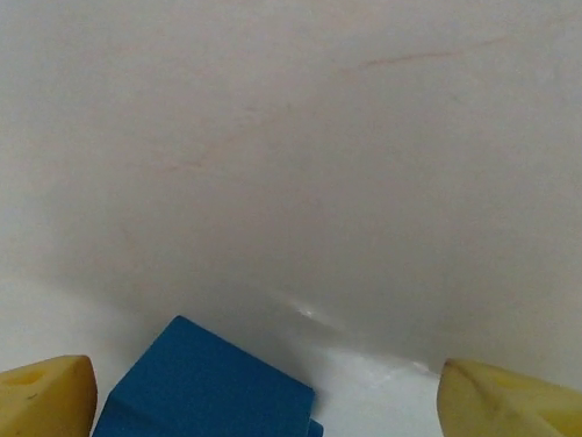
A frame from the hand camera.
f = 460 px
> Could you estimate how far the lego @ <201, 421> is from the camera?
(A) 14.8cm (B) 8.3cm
B
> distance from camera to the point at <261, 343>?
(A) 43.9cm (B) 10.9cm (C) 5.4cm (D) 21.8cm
B
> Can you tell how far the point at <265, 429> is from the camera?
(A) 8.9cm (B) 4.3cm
A
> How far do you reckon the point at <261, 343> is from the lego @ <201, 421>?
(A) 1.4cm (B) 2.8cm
B
